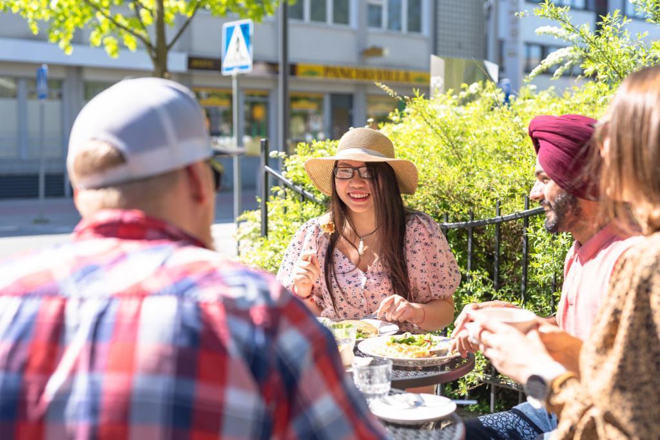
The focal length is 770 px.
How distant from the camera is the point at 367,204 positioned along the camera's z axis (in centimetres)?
380

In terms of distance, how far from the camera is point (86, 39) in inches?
837

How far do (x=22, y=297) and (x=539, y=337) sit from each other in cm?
127

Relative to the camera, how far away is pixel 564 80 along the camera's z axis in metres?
9.97

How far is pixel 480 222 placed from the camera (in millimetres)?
4082

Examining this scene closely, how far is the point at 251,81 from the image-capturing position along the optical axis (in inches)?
969

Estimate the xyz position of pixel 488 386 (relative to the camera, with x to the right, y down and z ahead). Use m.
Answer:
(0.94, 0.99, 4.56)

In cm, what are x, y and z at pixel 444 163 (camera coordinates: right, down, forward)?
(69, -34, 464)

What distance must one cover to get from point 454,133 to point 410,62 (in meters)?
24.1

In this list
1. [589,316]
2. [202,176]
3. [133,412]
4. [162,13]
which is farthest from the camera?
[162,13]

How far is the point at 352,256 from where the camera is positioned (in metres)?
3.78

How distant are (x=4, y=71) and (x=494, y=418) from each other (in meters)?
20.3

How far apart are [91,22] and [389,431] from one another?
11.8m

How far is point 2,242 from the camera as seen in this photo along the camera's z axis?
12.2m

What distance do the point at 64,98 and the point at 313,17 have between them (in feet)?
29.5

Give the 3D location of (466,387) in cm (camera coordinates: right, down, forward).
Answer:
(74, 91, 415)

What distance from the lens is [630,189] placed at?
166cm

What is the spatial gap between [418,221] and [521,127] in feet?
4.30

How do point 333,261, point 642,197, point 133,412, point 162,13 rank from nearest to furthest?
point 133,412 → point 642,197 → point 333,261 → point 162,13

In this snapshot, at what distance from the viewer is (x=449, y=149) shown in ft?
16.3

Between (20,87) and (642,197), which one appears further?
(20,87)

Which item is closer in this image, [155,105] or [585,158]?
[155,105]
